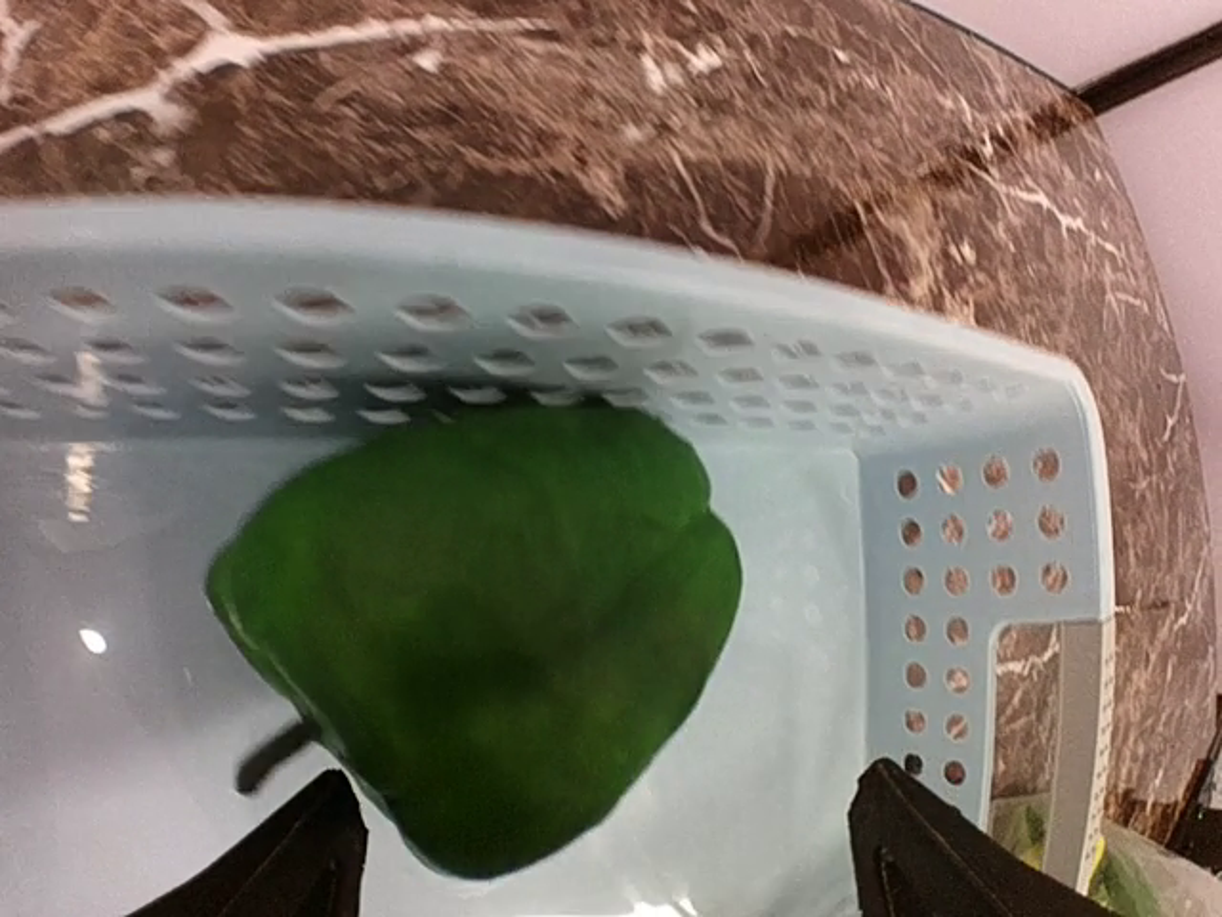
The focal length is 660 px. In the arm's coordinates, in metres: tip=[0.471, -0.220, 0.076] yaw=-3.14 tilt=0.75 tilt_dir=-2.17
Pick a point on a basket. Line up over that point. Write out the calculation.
Basket: at (905, 463)
Going straight down, the gripper lands at: (497, 735)
Error right in the picture ≈ 0.118 m
Error up in the picture ≈ 0.067 m
Picture right, in the arm's axes = (cos(yaw), sin(yaw)) = (cos(-3.14), sin(-3.14)) = (-1.000, -0.002)
Picture up, in the arm's axes = (-sin(yaw), cos(yaw)) = (0.002, -1.000)
Move = error right × picture right + error up × picture up = 0.118 × (-1.000, -0.002) + 0.067 × (0.002, -1.000) = (-0.118, -0.067) m
Target = tip + move = (0.471, -0.220) + (-0.118, -0.067) = (0.353, -0.287) m
Distance to move = √((-0.118)² + (-0.067)²) = 0.136 m
Lined up before the move (within 0.02 m)? 0.136 ≥ 0.02, so no
